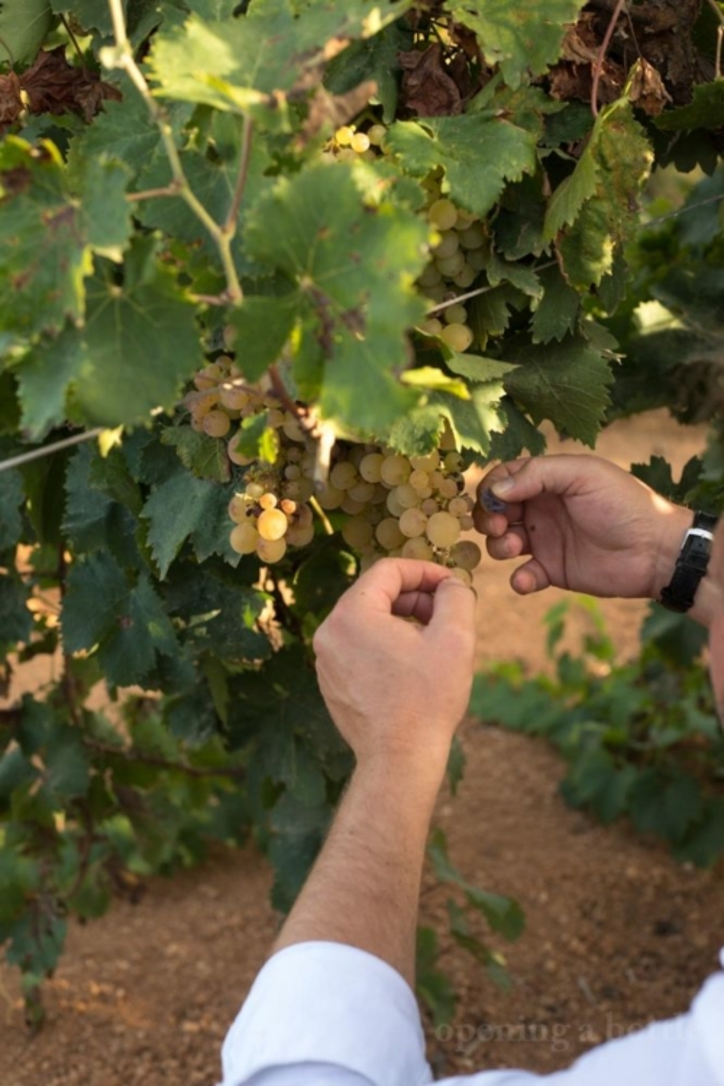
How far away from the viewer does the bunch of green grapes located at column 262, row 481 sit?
44.4 inches
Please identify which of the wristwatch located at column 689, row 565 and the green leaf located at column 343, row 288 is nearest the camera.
The green leaf
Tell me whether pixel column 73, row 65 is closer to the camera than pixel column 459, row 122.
No
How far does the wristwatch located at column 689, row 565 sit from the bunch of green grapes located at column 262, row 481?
11.9 inches
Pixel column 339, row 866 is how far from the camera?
43.8 inches
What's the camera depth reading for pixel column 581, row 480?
49.2 inches
